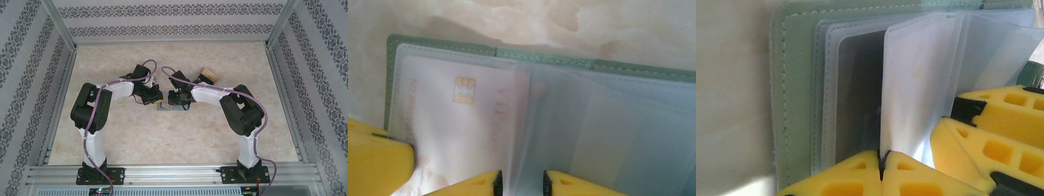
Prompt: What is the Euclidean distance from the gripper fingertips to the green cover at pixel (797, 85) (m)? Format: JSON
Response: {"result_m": 0.040}

